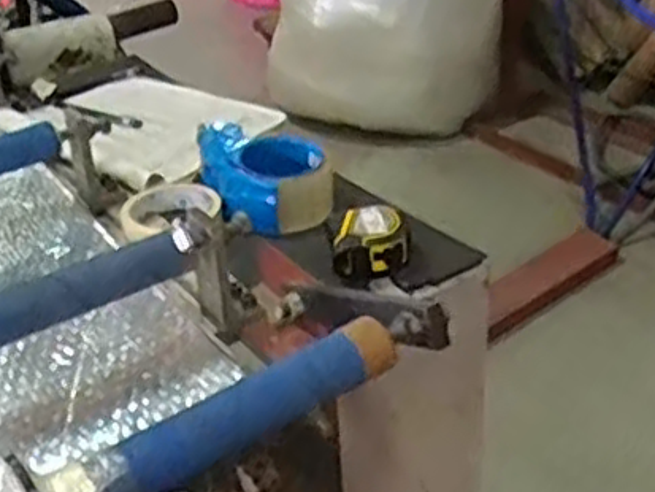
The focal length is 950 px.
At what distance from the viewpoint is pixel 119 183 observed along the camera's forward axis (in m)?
0.961

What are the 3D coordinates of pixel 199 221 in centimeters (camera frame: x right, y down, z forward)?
(-9.5, -1.8, 70.1)

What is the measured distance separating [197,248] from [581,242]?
1.572 m

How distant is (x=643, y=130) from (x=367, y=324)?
7.817ft

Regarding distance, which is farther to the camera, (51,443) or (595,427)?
(595,427)

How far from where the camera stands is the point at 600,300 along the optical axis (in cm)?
196.5

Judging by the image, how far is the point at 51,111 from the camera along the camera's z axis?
1114 mm

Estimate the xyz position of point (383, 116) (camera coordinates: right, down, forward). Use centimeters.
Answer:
(15.0, -35.5, 265.6)

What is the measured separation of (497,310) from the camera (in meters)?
2.094

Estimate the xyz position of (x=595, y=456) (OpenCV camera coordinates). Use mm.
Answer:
(450, 356, 1648)

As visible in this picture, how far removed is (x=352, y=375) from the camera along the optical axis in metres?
0.561

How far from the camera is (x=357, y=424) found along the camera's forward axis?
825 mm

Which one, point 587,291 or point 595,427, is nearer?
point 595,427

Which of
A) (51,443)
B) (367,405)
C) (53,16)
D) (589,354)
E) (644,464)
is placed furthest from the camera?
(589,354)

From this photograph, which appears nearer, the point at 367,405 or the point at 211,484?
the point at 211,484

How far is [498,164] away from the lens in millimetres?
2623

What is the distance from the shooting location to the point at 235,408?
0.540m

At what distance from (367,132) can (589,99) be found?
0.645 meters

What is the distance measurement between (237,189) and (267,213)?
38 millimetres

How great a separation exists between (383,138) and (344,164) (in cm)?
16.7

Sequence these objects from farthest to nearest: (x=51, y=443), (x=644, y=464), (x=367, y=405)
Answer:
(x=644, y=464) → (x=367, y=405) → (x=51, y=443)

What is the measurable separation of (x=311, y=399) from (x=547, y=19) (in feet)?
8.198

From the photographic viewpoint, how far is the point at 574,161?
2.424m
